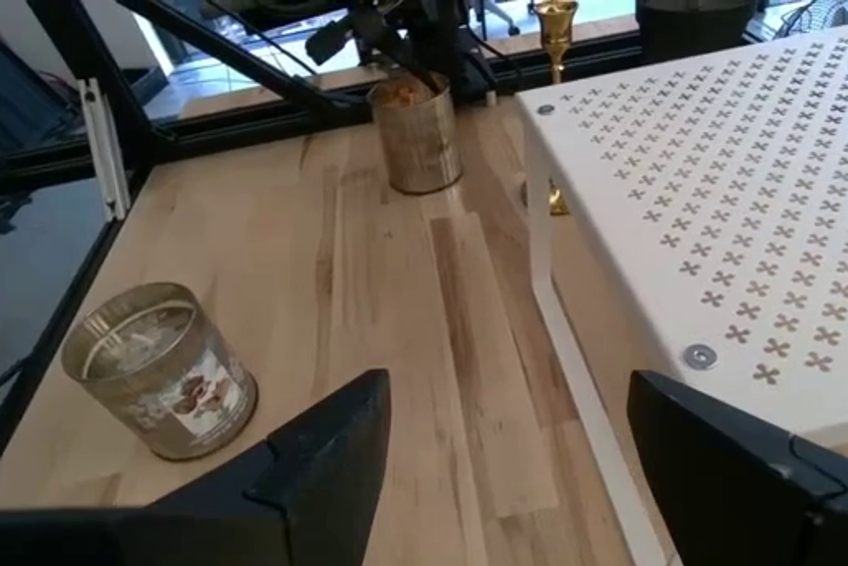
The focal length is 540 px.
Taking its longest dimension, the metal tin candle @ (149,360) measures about 4.5 in.
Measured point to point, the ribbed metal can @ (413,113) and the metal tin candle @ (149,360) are 11.5 in apart.
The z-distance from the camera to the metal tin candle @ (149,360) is 11.3 in.
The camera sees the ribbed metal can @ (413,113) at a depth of 18.3 in.
